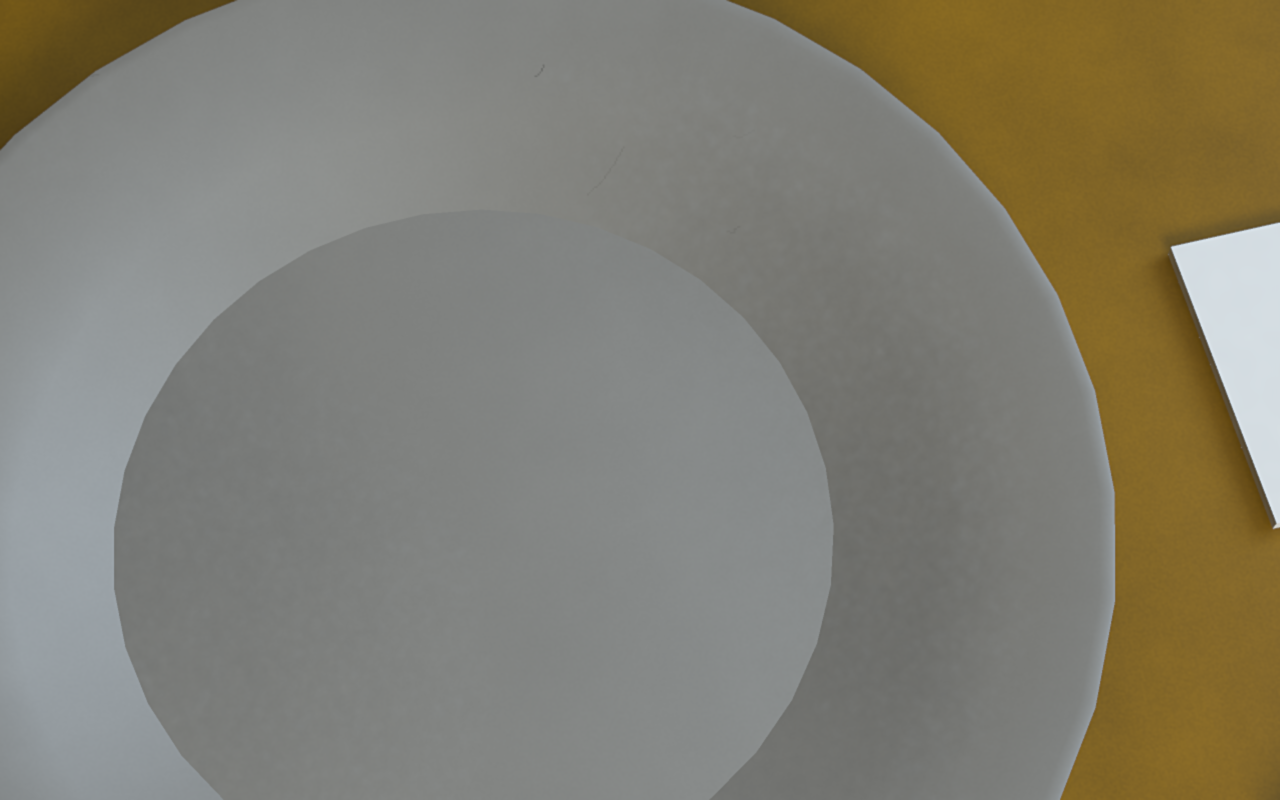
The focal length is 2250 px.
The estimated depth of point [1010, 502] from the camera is 447 millimetres.
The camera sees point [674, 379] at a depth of 470 millimetres.
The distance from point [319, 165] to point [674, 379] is 90 millimetres.
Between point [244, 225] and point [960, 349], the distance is 153 millimetres.
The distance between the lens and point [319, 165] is 484 millimetres.
